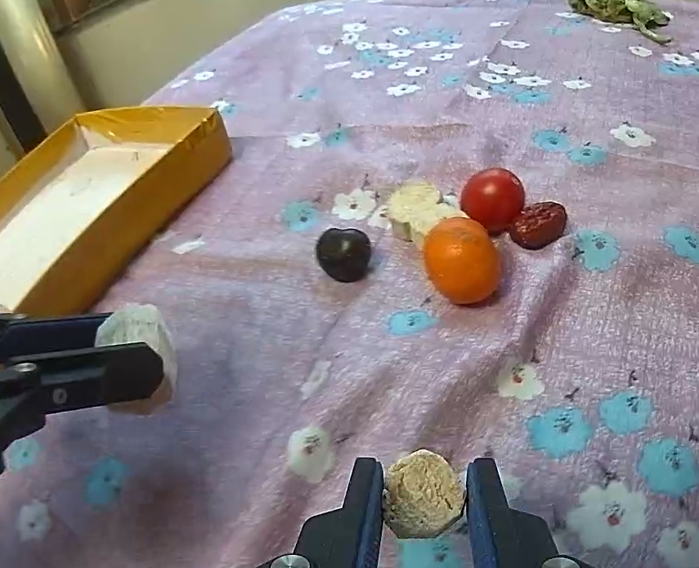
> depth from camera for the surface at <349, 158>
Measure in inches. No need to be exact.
12
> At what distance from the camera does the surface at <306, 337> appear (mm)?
215
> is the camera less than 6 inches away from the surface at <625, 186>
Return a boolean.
false
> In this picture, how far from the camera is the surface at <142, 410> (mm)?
170
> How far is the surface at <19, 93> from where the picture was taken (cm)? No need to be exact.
147
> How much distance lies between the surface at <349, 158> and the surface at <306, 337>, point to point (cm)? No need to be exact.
14
